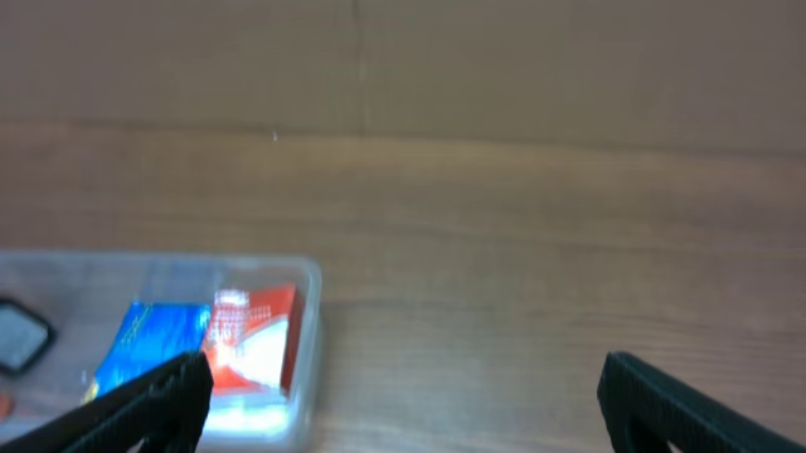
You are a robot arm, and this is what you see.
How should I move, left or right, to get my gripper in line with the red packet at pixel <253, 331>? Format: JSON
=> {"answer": "left"}
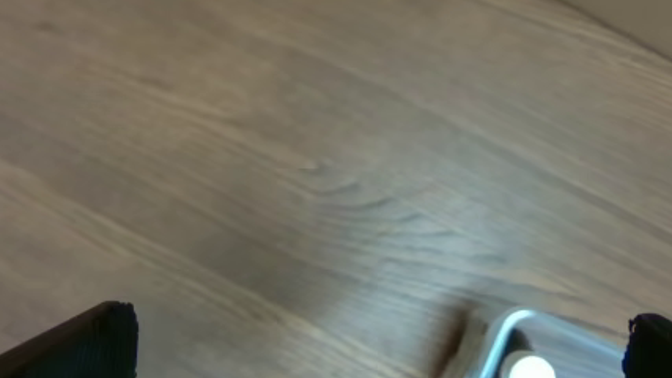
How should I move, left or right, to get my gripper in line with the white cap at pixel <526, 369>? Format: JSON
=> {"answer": "right"}
